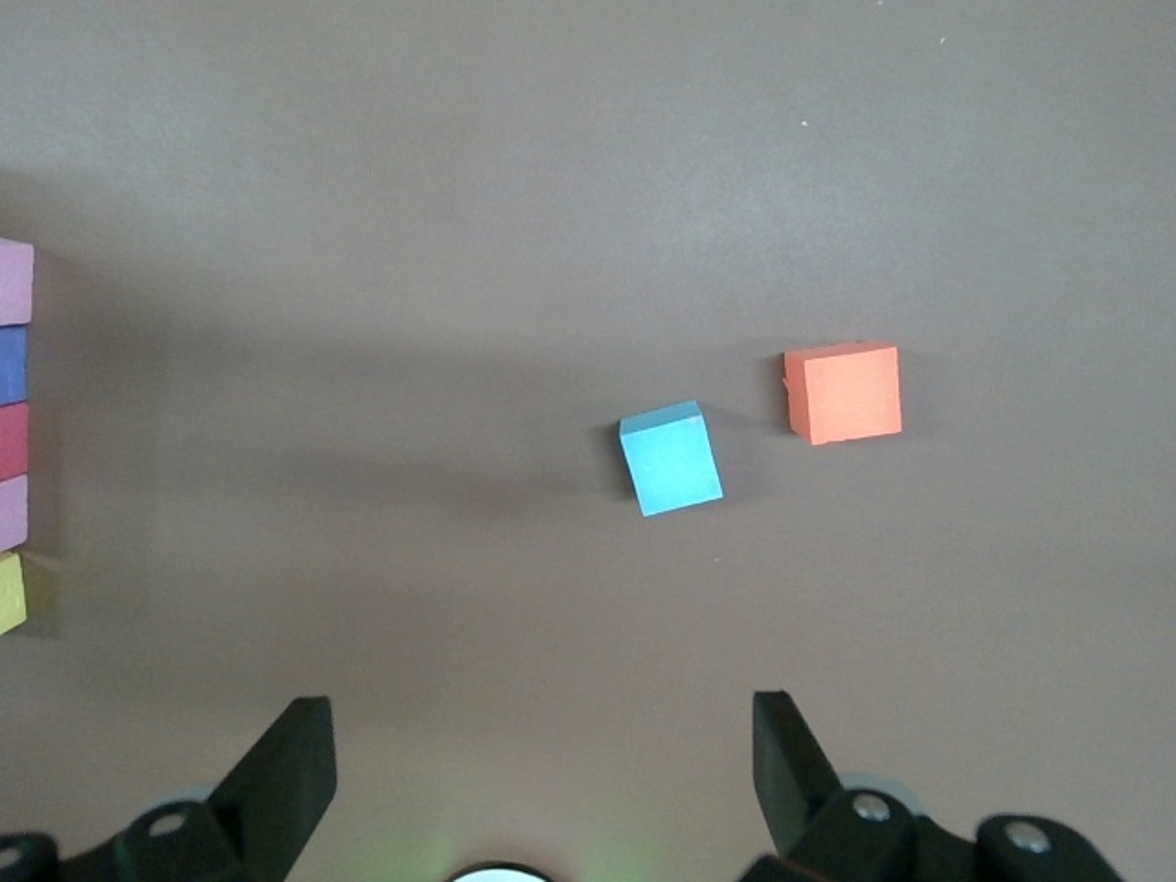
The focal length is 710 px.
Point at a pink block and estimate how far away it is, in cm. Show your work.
Pixel: (13, 252)
Edge pixels: (17, 243), (17, 324)
Size in the image = 324 − 243 = 81 px
Physical size ≈ 6.0 cm
Distance = focal length × physical size / size in the image = 710 × 6.0 / 81 = 52.6 cm
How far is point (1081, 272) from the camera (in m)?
0.498
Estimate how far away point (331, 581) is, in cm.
58.4
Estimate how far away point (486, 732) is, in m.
0.610
